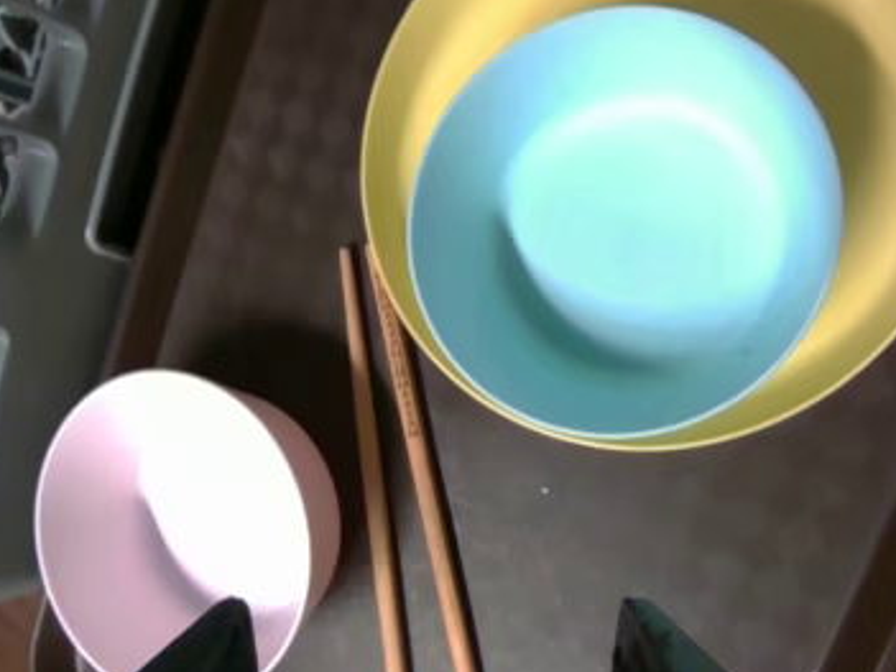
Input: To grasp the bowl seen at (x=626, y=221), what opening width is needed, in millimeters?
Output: 119
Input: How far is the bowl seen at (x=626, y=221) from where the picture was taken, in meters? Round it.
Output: 0.28
